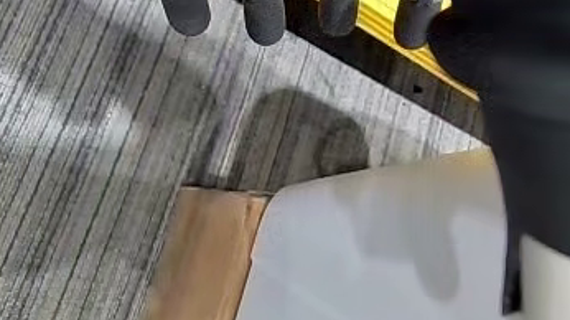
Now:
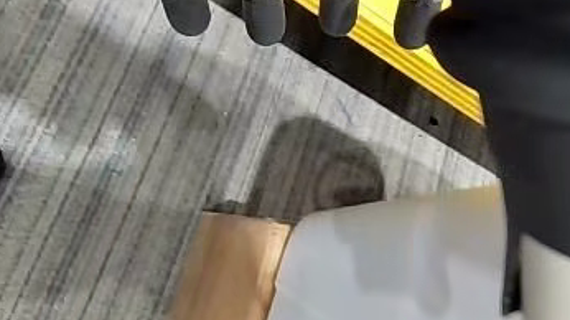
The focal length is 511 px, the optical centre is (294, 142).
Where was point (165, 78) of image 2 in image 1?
[139, 52]
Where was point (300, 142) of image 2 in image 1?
[282, 114]
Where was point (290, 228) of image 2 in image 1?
[267, 201]
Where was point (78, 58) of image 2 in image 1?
[47, 34]
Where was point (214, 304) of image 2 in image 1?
[193, 277]
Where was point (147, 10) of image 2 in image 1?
out of view
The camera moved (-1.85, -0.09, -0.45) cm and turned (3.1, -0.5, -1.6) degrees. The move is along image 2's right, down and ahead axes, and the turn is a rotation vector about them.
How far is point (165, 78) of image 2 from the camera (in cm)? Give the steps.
In image 1: (139, 52)
Lens distortion: small
Without the rotation = (139, 52) rotated by (-3.1, 0.5, 1.6) degrees = (147, 76)
Shift in x = 147 - 165 = -18 px
Pixels from centre = 147 - 294 = -147 px
Depth = (focal length * move right - pixels from centre * move ahead) / shift = (511 * (-1.85) - (-147) * (-0.45)) / (-18) = (-945.35 - 66.15) / (-18) = -1011.5 / (-18) = 56.2 cm
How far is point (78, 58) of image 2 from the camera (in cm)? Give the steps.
In image 1: (47, 34)
Lens distortion: small
Without the rotation = (47, 34) rotated by (-3.1, 0.5, 1.6) degrees = (58, 56)
Shift in x = 58 - 78 = -20 px
Pixels from centre = 58 - 294 = -236 px
Depth = (focal length * move right - pixels from centre * move ahead) / shift = (511 * (-1.85) - (-236) * (-0.45)) / (-20) = (-945.35 - 106.2) / (-20) = -1051.55 / (-20) = 52.6 cm
